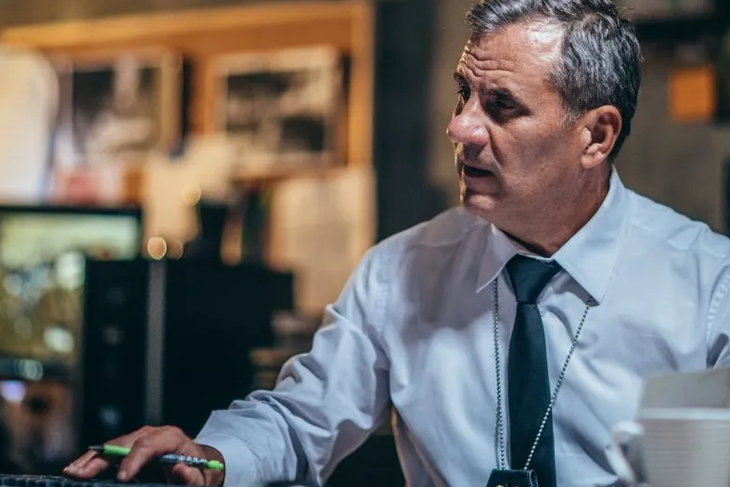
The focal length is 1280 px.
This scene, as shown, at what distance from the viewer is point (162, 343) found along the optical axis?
108 inches

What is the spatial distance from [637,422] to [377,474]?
1.40 meters

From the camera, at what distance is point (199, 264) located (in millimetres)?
2792

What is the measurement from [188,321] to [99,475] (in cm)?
128

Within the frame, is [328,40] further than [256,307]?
Yes

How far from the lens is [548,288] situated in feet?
6.12

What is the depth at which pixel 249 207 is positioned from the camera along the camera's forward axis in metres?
3.51

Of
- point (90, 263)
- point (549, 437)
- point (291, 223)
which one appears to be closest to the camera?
point (549, 437)

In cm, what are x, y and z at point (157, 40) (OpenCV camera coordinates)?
(-61, -60, 373)

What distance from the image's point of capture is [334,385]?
192 cm

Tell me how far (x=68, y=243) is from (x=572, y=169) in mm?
1599

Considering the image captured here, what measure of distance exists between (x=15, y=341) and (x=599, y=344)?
1.75 meters

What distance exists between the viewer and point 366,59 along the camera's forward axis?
3344 millimetres

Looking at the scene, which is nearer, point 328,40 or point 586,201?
point 586,201

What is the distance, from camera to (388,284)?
78.8 inches

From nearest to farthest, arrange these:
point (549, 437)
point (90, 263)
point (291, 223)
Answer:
point (549, 437)
point (90, 263)
point (291, 223)

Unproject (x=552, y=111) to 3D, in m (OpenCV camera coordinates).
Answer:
(0.27, -0.19, 1.82)

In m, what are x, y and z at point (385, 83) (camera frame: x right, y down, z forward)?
(0.05, -0.43, 3.38)

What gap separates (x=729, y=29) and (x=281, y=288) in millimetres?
1212

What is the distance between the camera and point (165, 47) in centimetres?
372

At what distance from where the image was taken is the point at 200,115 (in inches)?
145

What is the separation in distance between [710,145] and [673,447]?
201 centimetres

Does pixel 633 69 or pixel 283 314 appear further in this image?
pixel 283 314
